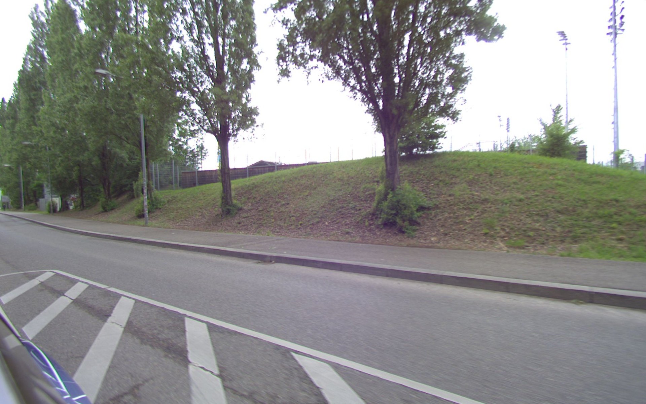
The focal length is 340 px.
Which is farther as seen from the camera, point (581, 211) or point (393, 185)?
point (393, 185)

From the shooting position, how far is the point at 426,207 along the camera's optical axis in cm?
1194

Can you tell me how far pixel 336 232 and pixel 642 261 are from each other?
8272 millimetres

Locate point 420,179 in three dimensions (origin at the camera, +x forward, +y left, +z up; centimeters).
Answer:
(1412, -430, 87)

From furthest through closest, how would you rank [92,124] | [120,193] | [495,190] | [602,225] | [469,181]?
[120,193], [92,124], [469,181], [495,190], [602,225]

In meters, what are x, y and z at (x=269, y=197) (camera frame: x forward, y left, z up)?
(18.60, 2.70, 0.21)

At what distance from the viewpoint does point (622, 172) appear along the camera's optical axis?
10.7 meters

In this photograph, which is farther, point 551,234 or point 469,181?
point 469,181

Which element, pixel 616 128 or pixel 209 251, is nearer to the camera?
pixel 209 251

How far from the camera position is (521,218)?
391 inches

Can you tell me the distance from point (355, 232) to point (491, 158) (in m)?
6.99

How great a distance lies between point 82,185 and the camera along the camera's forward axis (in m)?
42.0

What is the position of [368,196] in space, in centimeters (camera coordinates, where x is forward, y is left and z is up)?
(1447, -219, 20)

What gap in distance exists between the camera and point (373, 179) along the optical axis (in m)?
15.7

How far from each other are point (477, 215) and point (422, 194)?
6.70ft

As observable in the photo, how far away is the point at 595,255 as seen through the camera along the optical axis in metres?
7.38

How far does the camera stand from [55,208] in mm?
45484

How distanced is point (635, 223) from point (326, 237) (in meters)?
8.65

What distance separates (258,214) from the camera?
17051 millimetres

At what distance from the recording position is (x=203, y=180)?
3027 cm

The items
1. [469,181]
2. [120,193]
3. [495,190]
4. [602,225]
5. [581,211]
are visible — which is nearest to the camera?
[602,225]

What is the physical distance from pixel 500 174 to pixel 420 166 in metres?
3.43

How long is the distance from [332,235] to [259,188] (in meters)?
9.04
